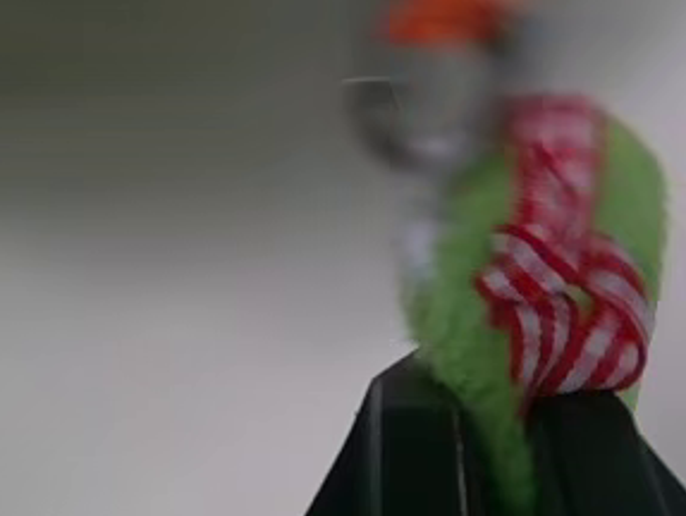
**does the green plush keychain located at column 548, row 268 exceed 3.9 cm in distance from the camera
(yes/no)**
yes

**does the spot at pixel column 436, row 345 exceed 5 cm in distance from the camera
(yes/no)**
yes

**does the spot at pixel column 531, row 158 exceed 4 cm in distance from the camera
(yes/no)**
yes

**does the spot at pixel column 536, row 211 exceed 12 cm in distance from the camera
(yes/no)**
no

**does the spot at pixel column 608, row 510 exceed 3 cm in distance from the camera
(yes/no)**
yes

